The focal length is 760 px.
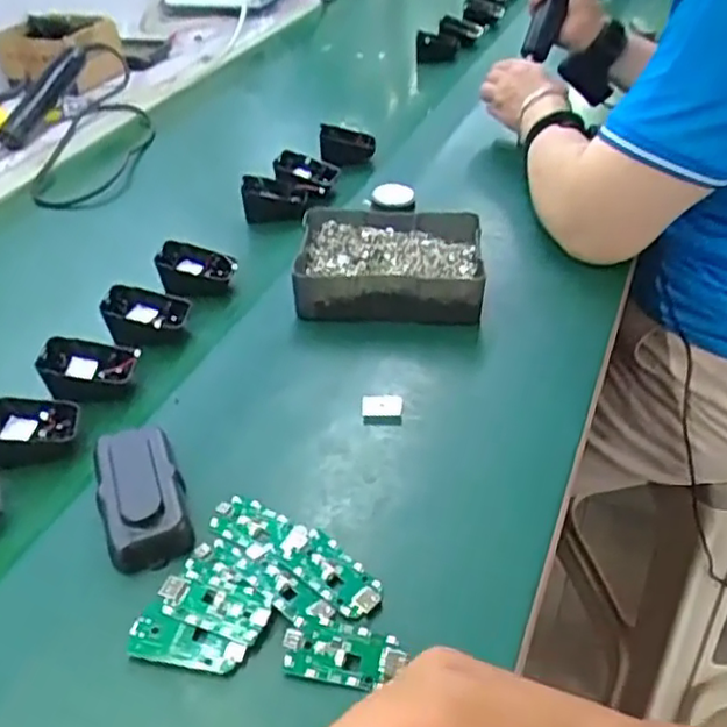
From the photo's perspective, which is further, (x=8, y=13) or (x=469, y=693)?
(x=8, y=13)

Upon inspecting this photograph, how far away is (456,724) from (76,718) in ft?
0.825

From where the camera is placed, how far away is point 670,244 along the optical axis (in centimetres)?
70.6

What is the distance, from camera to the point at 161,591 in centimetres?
42.8

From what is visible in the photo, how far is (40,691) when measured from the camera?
39.6 cm

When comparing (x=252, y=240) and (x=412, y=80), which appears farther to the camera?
(x=412, y=80)

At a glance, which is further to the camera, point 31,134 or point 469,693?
point 31,134

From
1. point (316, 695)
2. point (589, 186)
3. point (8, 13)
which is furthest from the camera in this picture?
point (8, 13)

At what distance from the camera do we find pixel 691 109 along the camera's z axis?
0.624 meters

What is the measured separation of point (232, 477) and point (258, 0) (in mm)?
1296

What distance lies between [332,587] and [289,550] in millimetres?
37

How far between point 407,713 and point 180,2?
1.773 meters

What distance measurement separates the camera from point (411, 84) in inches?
53.94

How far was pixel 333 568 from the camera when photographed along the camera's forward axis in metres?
0.443

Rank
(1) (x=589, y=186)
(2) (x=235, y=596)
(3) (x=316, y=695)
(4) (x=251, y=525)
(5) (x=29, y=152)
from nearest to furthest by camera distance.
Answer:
(3) (x=316, y=695), (2) (x=235, y=596), (4) (x=251, y=525), (1) (x=589, y=186), (5) (x=29, y=152)

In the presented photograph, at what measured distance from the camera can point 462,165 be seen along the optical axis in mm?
952

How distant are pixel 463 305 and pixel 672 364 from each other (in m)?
0.275

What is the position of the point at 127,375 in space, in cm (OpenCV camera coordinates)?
(-18.9, 0.9, 60.4)

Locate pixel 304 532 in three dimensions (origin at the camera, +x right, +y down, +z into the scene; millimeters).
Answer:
(-36, 103, 461)

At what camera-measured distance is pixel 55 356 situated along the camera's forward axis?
1.902 feet

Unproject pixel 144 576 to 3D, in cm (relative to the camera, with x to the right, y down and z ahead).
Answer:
(-13.0, 12.6, 44.6)

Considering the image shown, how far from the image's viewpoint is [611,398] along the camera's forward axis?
31.87 inches

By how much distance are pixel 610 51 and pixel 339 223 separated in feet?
1.776
